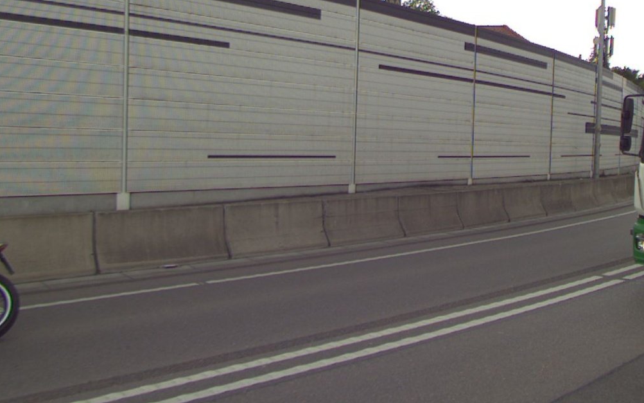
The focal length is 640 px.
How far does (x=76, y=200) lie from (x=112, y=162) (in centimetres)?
79

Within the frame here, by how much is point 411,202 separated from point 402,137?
2.21m

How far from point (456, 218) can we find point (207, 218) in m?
6.15

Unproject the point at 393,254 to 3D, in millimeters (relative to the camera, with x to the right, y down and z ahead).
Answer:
(1176, 840, 10435)

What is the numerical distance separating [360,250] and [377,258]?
0.98 m

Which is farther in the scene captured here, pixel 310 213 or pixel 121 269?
pixel 310 213

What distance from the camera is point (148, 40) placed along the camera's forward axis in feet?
35.5

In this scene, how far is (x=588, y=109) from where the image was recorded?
900 inches

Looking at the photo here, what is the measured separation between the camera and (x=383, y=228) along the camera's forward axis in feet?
41.2

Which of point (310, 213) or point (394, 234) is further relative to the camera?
point (394, 234)

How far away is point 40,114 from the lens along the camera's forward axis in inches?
395

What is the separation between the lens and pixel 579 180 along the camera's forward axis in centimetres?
1884

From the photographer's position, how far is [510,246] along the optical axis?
1117 cm

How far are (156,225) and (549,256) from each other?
6.11m

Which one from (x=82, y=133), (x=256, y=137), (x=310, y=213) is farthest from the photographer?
(x=256, y=137)

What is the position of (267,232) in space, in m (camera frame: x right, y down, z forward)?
(-0.89, 0.49, 10.91)

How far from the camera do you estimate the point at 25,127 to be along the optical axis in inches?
391

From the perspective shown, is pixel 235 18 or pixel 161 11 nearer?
pixel 161 11

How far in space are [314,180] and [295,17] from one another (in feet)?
10.5

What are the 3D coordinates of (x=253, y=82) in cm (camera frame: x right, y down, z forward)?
(-127, -216, 1212)

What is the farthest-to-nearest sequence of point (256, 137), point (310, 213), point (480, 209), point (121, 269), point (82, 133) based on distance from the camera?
1. point (480, 209)
2. point (256, 137)
3. point (310, 213)
4. point (82, 133)
5. point (121, 269)

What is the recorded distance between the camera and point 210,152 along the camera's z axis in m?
11.7

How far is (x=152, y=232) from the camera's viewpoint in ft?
32.0
